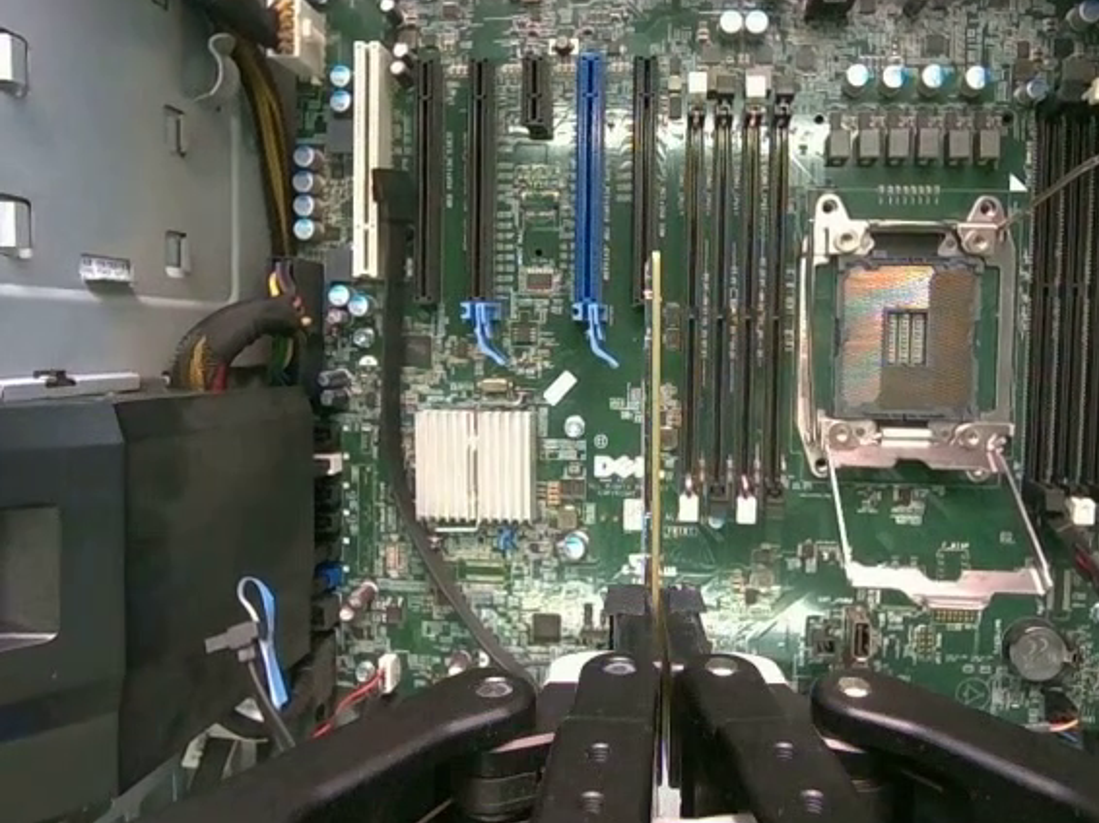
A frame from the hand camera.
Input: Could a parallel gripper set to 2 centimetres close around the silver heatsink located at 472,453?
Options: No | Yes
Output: No
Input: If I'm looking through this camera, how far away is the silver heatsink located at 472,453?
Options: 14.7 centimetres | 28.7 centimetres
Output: 28.7 centimetres
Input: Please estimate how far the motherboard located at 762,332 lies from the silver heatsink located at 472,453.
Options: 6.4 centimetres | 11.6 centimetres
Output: 11.6 centimetres
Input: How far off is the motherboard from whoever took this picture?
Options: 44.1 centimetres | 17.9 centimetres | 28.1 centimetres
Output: 28.1 centimetres
